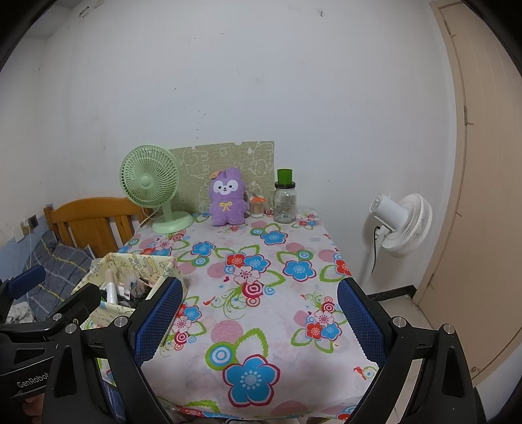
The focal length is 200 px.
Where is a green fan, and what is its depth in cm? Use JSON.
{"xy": [149, 171], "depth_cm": 54.5}
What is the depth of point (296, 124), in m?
0.700
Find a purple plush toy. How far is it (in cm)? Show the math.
Position in the image: (229, 206)
Opposite edges: (209, 197), (243, 195)
Size in pixels = sqrt((243 - 209)^2 + (197 - 195)^2) = 34 px
Actual size ≈ 12.6 cm
Depth = focal length * actual size / size in pixels = 200 * 12.6 / 34 = 74.1 cm
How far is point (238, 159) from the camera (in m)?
0.760
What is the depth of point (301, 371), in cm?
24.0
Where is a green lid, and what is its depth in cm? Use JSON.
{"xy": [283, 174], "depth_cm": 65.0}
